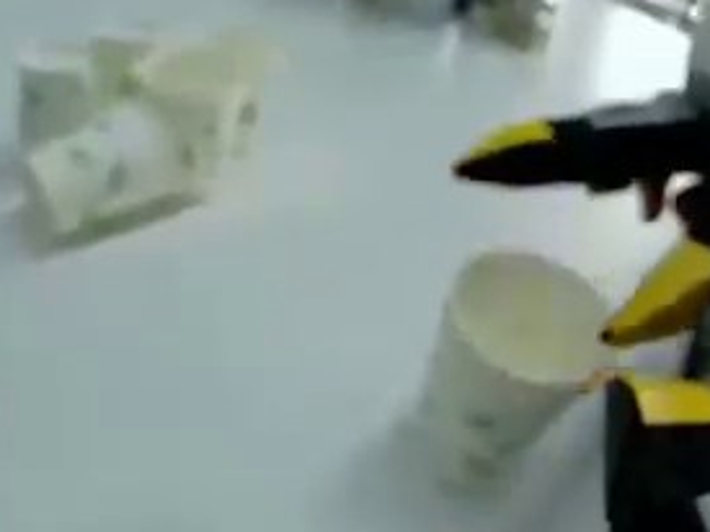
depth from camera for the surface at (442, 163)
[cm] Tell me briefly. The camera is 47.1 cm from the surface at (442, 163).
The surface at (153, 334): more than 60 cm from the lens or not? nope
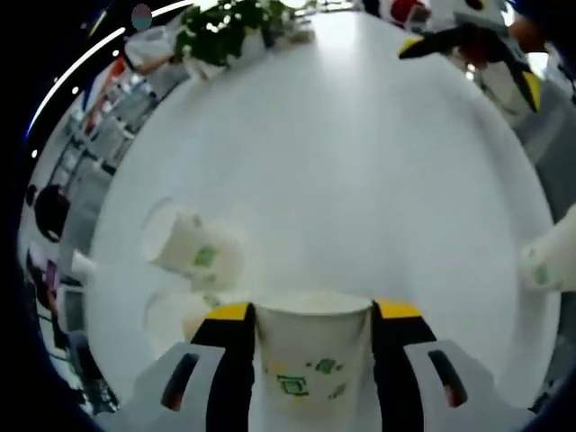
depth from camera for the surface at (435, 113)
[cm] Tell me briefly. The camera is 19.1 cm from the surface at (435, 113).
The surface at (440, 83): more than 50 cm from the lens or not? nope
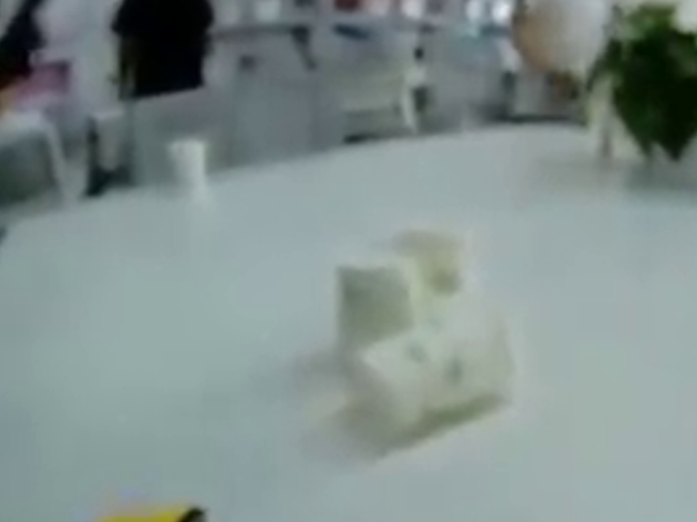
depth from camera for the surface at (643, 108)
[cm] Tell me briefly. The camera is 77.3 cm from the surface at (643, 108).
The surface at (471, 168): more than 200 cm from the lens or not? nope
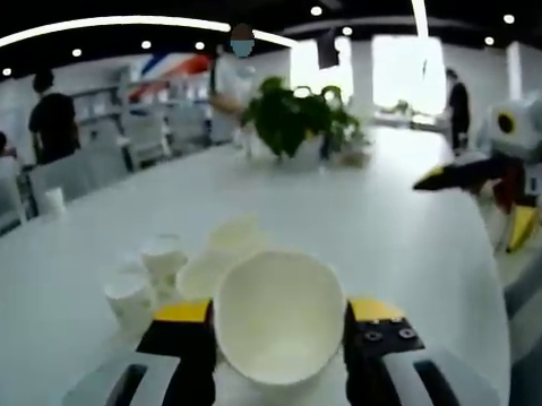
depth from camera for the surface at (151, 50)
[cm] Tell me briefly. The camera is 404.3 cm from the surface at (151, 50).
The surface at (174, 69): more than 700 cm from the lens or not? nope
